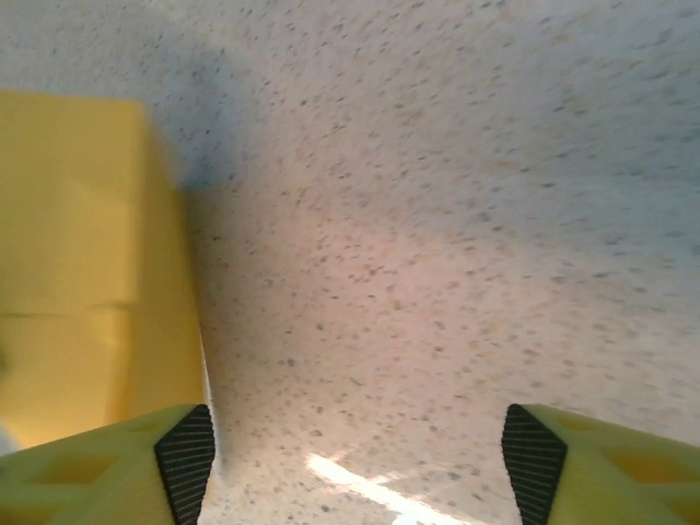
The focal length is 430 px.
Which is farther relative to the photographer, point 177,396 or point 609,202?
point 177,396

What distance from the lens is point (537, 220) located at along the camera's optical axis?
177mm

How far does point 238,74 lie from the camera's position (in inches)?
10.46

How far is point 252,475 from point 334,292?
11.4cm

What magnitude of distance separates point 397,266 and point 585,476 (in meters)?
0.147

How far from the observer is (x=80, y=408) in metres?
0.165

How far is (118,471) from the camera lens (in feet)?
0.206

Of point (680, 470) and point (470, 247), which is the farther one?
point (470, 247)

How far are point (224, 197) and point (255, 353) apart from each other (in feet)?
0.319

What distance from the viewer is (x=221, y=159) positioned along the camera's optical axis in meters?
0.267

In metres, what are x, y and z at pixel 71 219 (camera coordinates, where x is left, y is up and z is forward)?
(0.119, 0.020, 0.180)

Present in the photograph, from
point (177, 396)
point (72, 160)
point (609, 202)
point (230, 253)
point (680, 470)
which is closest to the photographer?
point (680, 470)

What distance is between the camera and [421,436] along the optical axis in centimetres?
19.3

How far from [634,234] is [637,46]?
0.243ft

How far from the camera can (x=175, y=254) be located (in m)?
0.232

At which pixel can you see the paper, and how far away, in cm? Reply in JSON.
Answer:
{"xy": [77, 252], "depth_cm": 17.7}

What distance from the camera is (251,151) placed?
0.256m

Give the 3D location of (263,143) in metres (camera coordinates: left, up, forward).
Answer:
(0.052, 0.072, 0.252)
